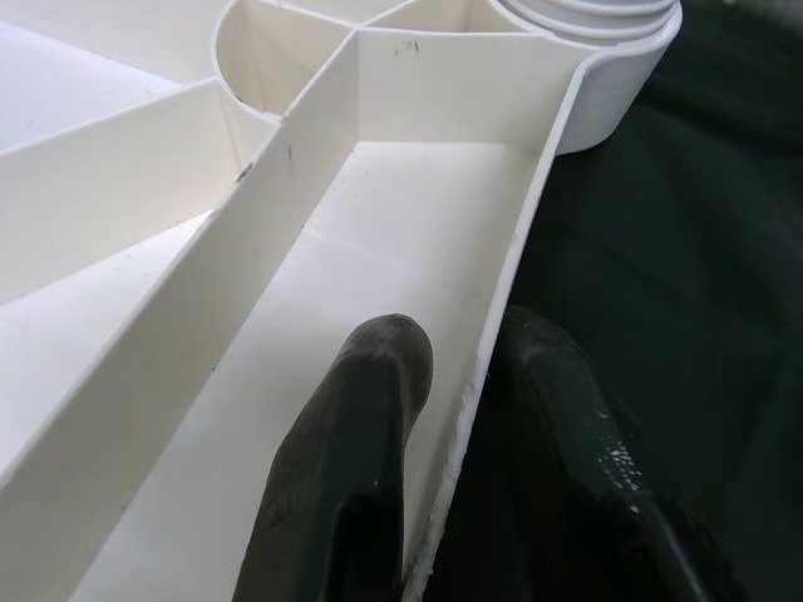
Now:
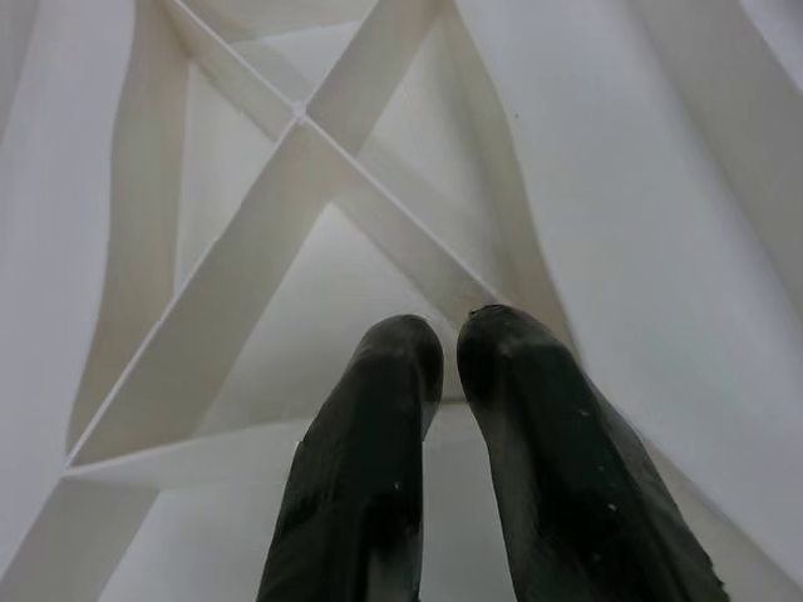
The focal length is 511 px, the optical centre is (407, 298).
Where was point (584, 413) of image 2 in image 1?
on the gripper
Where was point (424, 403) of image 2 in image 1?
on the gripper
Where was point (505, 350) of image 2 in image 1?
on the gripper
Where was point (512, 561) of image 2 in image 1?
on the gripper
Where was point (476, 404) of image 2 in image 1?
on the gripper
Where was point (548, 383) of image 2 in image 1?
on the gripper
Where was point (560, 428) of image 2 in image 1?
on the gripper
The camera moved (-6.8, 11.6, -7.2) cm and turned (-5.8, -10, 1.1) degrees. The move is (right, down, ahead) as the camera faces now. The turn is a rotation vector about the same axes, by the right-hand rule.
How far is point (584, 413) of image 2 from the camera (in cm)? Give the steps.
In image 1: it moves with the camera, so can't triangulate
Estimated depth: about 6.4 cm
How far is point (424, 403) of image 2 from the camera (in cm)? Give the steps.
In image 1: it moves with the camera, so can't triangulate
Estimated depth: about 8.0 cm
